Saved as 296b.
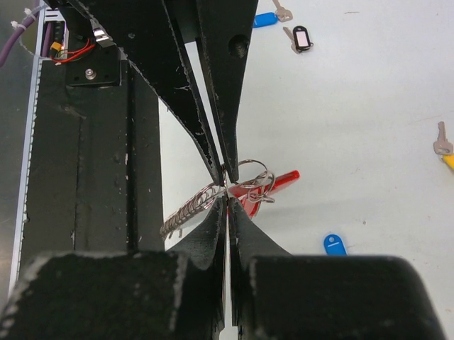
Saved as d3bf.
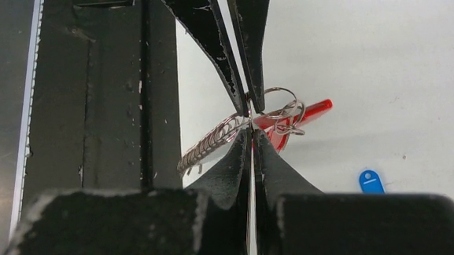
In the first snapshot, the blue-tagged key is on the right.
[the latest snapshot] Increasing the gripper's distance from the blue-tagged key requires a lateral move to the left.
